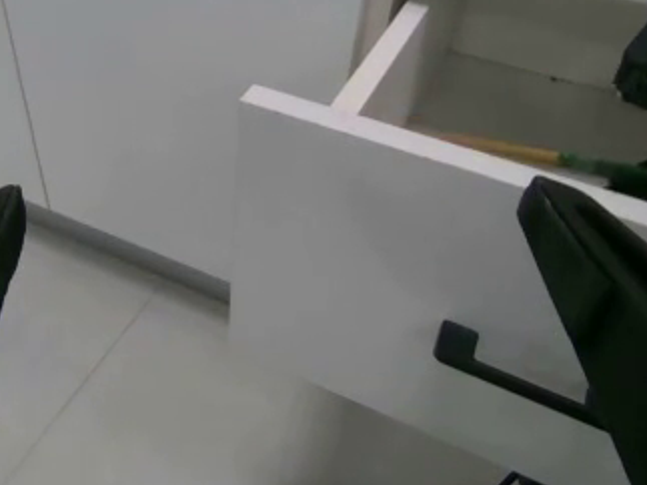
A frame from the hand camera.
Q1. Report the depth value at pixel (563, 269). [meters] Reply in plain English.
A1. The range from the camera to pixel (563, 269) is 0.125 m.

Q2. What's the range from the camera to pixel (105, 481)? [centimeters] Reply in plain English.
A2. In camera coordinates, pixel (105, 481) has a depth of 68.8 cm.

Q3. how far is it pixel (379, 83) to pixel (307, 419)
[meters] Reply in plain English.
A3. The real-world distance between pixel (379, 83) and pixel (307, 419) is approximately 0.462 m.

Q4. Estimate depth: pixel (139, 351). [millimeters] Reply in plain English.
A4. In camera coordinates, pixel (139, 351) has a depth of 799 mm.

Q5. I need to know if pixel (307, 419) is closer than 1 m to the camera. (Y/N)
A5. Y

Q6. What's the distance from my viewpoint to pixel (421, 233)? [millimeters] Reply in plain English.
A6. Pixel (421, 233) appears at a camera distance of 339 mm.

